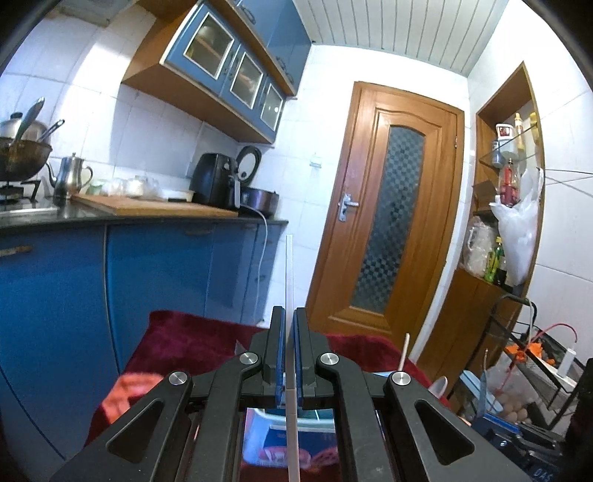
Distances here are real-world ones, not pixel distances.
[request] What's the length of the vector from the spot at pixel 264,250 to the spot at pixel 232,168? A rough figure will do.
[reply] 516 millimetres.
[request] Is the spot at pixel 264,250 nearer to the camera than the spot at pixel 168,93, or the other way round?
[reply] The spot at pixel 168,93.
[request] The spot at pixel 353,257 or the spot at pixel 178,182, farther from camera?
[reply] The spot at pixel 353,257.
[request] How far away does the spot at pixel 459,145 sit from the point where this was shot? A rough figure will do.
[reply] 1147 millimetres.
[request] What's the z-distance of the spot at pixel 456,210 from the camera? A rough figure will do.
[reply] 1227 millimetres.
